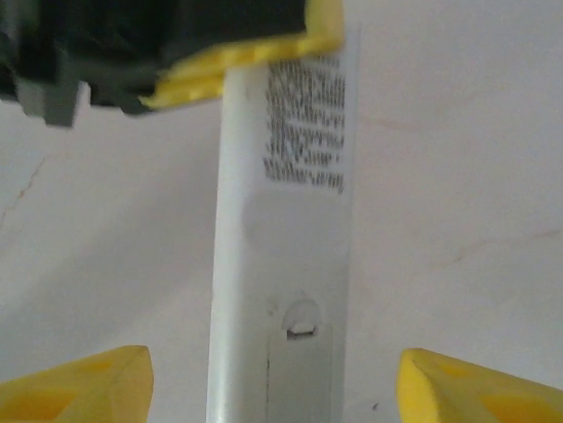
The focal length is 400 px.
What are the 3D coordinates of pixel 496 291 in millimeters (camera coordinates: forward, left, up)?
(266, -142, -52)

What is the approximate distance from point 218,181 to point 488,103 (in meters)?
0.27

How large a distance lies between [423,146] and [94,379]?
0.29m

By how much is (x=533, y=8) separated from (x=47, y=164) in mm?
447

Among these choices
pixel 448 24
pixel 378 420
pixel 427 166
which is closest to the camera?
pixel 378 420

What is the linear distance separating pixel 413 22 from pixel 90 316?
0.37 m

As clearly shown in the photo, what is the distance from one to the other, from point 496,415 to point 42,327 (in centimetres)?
34.8

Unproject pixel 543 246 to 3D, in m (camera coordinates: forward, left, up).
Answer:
(0.270, -0.174, -0.024)

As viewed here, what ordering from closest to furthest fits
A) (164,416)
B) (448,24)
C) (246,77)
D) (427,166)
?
(246,77)
(164,416)
(427,166)
(448,24)

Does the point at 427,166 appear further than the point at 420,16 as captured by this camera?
No

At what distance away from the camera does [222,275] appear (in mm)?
120

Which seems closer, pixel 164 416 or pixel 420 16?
pixel 164 416

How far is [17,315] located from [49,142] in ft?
0.55

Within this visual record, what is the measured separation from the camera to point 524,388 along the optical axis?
0.07m

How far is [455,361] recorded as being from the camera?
0.273ft

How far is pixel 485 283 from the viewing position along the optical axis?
0.27 m

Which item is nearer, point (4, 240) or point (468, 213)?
point (468, 213)

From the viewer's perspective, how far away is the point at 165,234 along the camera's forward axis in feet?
1.08

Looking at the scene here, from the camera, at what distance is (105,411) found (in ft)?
0.22

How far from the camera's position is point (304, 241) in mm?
128

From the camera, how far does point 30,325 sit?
0.32 m

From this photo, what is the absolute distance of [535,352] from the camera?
25.0 cm

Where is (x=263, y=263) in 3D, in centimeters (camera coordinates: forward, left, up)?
(12.2, 0.6, -1.6)
